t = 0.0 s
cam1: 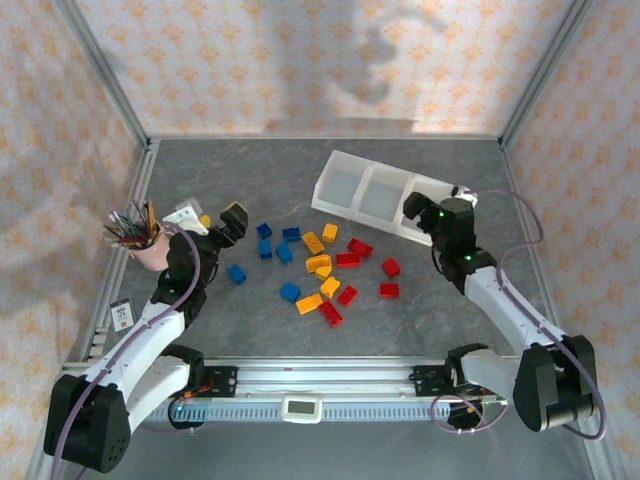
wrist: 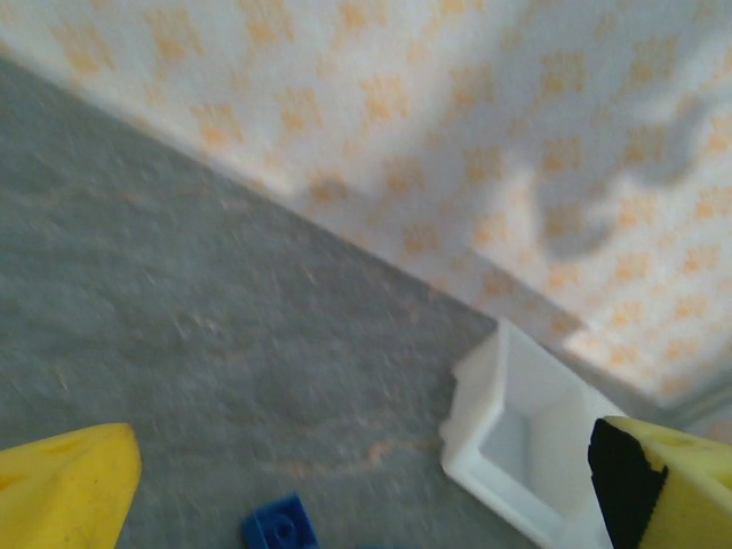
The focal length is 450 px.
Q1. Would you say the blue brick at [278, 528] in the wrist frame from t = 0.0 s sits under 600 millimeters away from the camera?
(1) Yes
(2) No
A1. (1) Yes

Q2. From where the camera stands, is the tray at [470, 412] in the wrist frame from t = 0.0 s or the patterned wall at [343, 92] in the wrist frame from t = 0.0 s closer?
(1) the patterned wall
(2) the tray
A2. (2) the tray

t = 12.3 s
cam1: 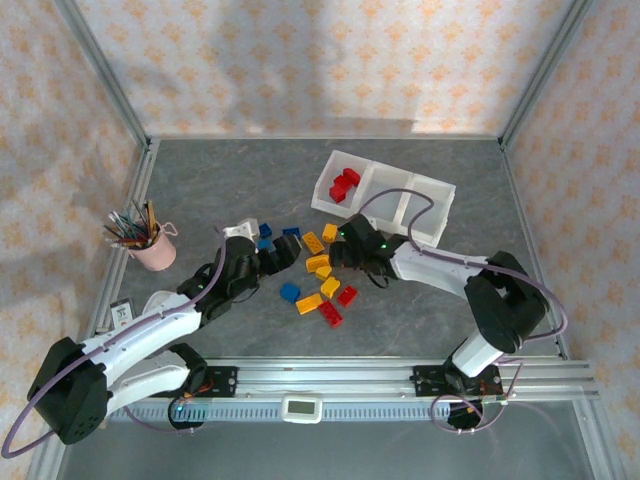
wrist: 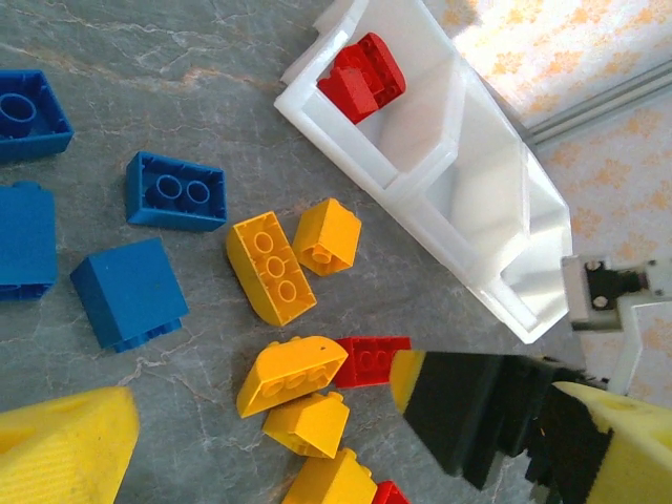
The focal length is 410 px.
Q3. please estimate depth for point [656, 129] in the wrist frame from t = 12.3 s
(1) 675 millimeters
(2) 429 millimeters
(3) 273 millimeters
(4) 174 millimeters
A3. (1) 675 millimeters

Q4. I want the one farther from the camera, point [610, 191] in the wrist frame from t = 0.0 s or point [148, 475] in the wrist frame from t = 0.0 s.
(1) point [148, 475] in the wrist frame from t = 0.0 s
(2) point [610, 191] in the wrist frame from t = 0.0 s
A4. (2) point [610, 191] in the wrist frame from t = 0.0 s

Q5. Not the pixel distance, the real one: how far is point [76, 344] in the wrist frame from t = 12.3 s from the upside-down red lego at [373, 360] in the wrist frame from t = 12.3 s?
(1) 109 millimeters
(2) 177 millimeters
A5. (2) 177 millimeters

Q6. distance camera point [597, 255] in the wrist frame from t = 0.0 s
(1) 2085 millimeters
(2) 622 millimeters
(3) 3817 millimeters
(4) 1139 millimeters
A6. (2) 622 millimeters

